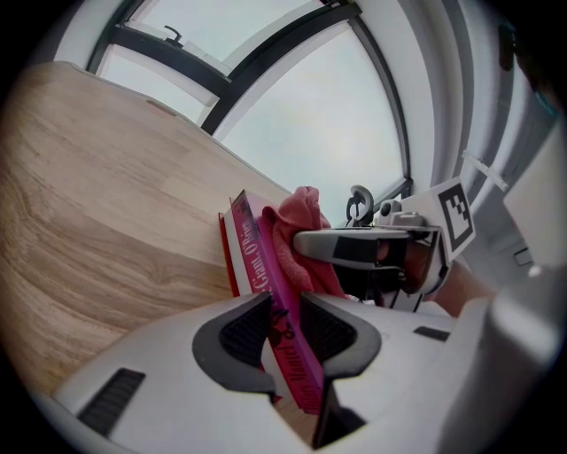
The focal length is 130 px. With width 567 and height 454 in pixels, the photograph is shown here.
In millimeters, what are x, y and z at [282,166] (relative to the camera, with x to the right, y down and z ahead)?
(-5, -428, 907)

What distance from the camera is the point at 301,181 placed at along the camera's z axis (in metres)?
1.031

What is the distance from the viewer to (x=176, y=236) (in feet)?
0.408

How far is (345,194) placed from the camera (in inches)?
48.40

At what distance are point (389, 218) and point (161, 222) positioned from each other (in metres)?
0.261

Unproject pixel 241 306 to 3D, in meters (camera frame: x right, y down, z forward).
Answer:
(-0.028, 0.055, 0.082)

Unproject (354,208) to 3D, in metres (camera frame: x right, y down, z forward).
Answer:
(0.369, -0.089, 0.636)

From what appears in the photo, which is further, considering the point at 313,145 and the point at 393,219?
the point at 313,145

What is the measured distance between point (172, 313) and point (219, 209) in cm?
15.8

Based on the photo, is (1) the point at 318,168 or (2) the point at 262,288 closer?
(2) the point at 262,288

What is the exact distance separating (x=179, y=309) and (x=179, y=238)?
0.075m

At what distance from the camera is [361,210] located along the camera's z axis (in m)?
0.493

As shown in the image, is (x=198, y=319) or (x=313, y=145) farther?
(x=313, y=145)

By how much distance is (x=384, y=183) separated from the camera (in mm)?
1221

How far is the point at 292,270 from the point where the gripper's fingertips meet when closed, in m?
0.016

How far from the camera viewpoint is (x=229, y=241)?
0.546ft

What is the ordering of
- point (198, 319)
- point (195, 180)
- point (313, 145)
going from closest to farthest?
point (198, 319) < point (195, 180) < point (313, 145)

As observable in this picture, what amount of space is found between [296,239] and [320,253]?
26 mm

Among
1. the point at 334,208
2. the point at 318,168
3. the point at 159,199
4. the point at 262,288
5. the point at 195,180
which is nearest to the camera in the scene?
the point at 262,288

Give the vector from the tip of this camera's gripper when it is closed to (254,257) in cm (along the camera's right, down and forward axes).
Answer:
(-3.4, -2.4, 1.1)

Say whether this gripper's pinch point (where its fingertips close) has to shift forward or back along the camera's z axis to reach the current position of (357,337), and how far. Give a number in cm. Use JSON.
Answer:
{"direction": "back", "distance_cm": 6.2}

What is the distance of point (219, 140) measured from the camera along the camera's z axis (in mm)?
687

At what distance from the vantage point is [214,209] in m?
0.196

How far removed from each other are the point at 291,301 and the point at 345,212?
1.515 meters

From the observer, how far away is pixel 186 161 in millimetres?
207

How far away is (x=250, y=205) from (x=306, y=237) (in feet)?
0.241

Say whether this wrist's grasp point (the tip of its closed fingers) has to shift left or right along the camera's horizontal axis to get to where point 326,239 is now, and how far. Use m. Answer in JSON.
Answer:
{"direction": "right", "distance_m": 0.030}
